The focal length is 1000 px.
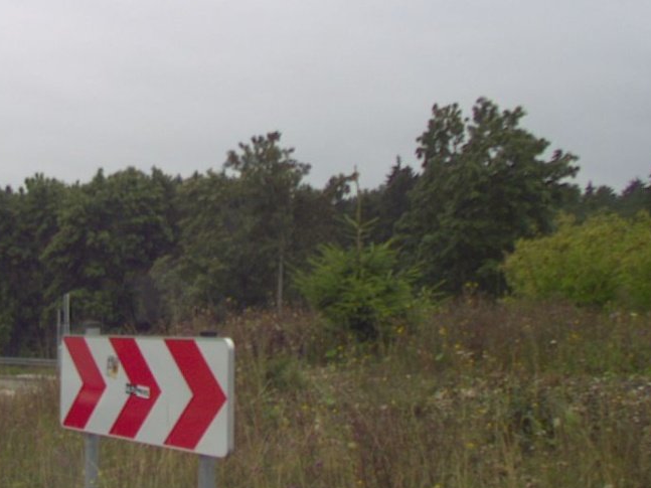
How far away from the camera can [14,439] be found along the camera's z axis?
885 centimetres

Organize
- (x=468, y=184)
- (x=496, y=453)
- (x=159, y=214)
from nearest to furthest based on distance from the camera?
1. (x=496, y=453)
2. (x=468, y=184)
3. (x=159, y=214)

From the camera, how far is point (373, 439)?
6.10m

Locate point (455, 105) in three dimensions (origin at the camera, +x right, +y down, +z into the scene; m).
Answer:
(5.16, -5.71, 45.77)

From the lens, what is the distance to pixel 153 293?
204 ft

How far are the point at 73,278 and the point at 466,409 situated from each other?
52.8m

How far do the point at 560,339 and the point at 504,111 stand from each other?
37.2 metres

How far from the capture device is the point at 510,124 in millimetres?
43758

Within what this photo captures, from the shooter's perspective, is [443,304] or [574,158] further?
[574,158]

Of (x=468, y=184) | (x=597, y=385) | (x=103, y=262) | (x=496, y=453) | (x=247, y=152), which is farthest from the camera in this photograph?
(x=103, y=262)

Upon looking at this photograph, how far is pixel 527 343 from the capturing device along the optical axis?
8.38 m

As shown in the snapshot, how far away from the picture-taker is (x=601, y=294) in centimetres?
1253

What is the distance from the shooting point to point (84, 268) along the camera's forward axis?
185 ft

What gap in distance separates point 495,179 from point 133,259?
80.2ft

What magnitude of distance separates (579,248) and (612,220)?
147 centimetres

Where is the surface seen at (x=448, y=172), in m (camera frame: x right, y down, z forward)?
(4.86, -2.90, 45.21)

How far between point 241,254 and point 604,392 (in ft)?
151

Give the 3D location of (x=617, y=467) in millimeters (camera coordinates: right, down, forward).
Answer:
(1496, 1163, 5856)

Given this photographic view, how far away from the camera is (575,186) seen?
150ft

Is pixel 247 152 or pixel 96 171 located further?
pixel 96 171

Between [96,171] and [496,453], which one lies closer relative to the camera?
[496,453]

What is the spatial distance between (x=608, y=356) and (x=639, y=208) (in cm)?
508

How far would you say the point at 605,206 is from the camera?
13150mm
